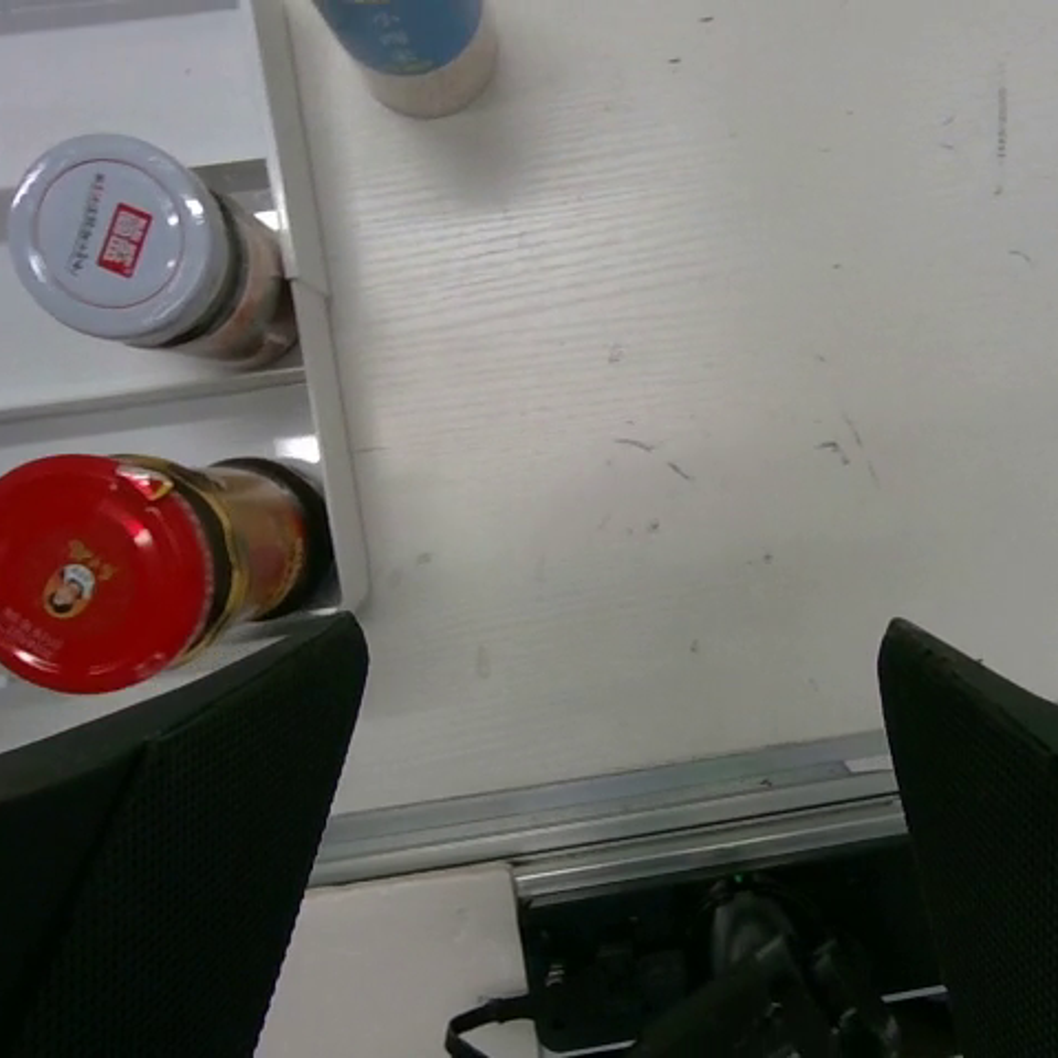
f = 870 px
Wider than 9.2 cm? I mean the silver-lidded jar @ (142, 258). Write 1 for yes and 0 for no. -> 0
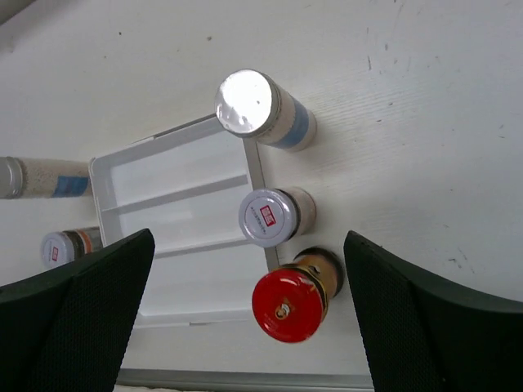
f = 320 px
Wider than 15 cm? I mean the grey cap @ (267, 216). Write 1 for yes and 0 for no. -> 0
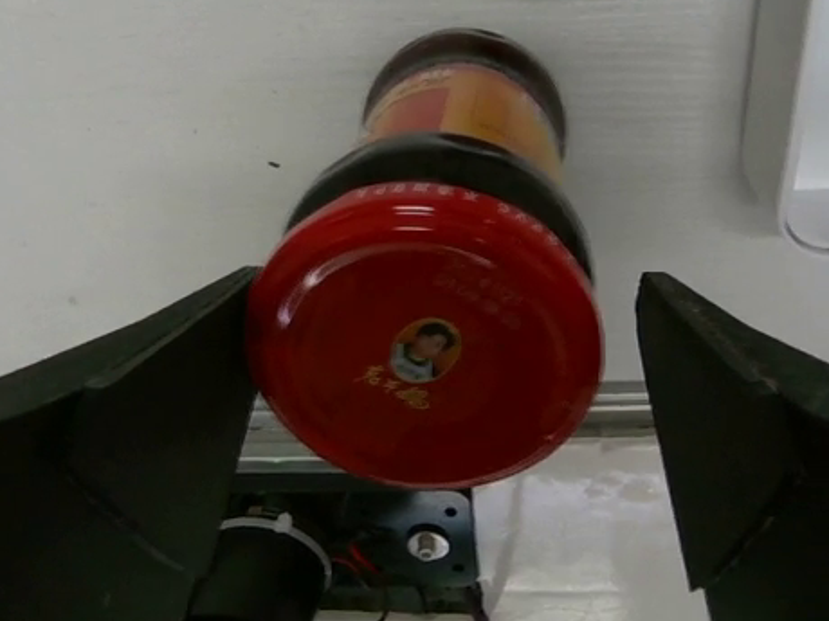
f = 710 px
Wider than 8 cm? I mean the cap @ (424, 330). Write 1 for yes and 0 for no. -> 0
